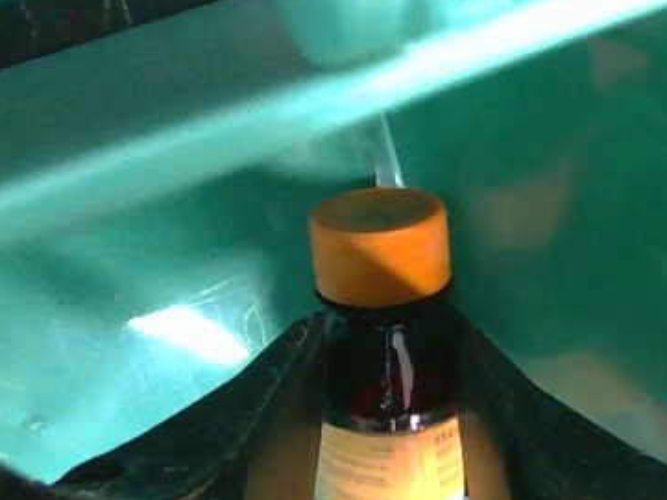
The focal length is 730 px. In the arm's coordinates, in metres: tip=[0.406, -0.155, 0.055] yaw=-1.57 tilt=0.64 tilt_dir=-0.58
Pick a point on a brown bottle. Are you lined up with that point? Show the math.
Brown bottle: pixel (392, 499)
Going straight down, the gripper lands at: (387, 342)
Offset right in the image ≈ -0.004 m
Offset up in the image ≈ -0.028 m
Image right, in the arm's axes = (cos(yaw), sin(yaw)) = (cos(-1.57), sin(-1.57)) = (0.001, -1.000)
Image up, in the arm's axes = (-sin(yaw), cos(yaw)) = (1.000, 0.001)
Move = offset right × image right + offset up × image up = -0.004 × (0.001, -1.000) + (-0.028) × (1.000, 0.001) = (-0.028, 0.004) m
Goal = tip + move = (0.406, -0.155) + (-0.028, 0.004) = (0.378, -0.151) m
Length of the move = √((-0.028)² + 0.004²) = 0.028 m
Lined up (within 0.02 m)? 0.028 ≥ 0.02, so no
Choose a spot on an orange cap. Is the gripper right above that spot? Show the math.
Orange cap: pixel (379, 237)
Going straight down, the gripper lands at: (387, 342)
Offset right in the image ≈ -0.005 m
Offset up in the image ≈ 0.026 m
Image right, in the arm's axes = (cos(yaw), sin(yaw)) = (cos(-1.57), sin(-1.57)) = (0.001, -1.000)
Image up, in the arm's axes = (-sin(yaw), cos(yaw)) = (1.000, 0.001)
Move = offset right × image right + offset up × image up = -0.005 × (0.001, -1.000) + 0.026 × (1.000, 0.001) = (0.026, 0.005) m
Goal = tip + move = (0.406, -0.155) + (0.026, 0.005) = (0.432, -0.150) m
Length of the move = √(0.026² + 0.005²) = 0.026 m
Lined up (within 0.02 m)? 0.026 ≥ 0.02, so no
